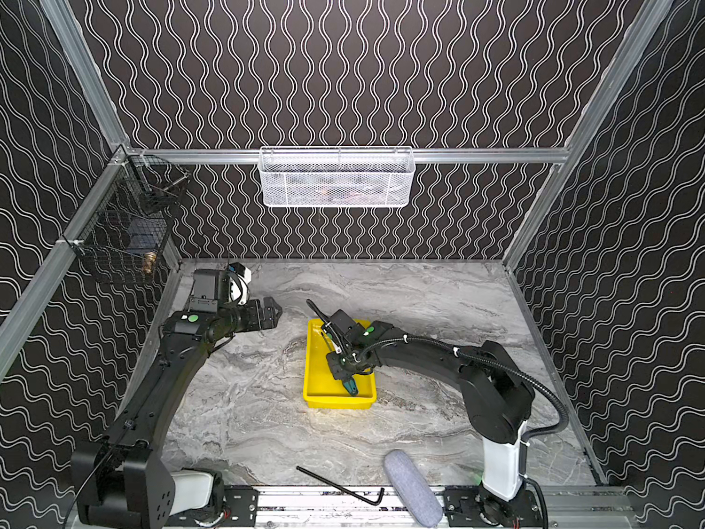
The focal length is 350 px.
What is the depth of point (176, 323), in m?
0.56
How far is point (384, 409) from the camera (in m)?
0.90
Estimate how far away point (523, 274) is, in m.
1.20
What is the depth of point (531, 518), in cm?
74.7
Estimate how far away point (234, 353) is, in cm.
100.6
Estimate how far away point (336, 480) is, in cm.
79.8
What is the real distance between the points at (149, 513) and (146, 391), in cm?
14.3
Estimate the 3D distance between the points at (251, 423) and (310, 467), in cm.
18.1
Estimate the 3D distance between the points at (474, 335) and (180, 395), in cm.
84.6
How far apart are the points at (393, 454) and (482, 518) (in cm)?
21.5
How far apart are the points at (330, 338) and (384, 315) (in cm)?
35.9
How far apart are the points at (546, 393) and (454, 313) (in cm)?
67.4
